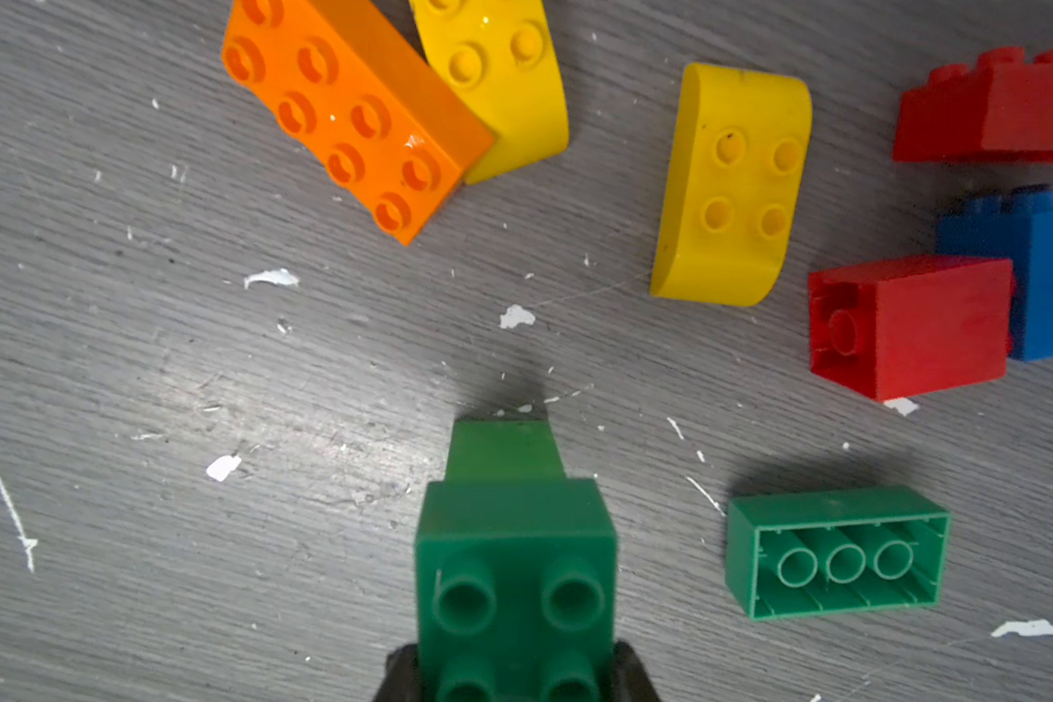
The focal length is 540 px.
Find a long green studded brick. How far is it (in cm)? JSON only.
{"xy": [513, 539], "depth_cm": 8.2}
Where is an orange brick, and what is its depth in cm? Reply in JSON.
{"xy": [352, 92], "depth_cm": 12.6}
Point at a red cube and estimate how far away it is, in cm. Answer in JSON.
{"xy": [911, 321], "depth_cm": 14.5}
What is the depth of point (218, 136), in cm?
15.3
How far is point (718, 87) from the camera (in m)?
0.143
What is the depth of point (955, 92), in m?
0.142
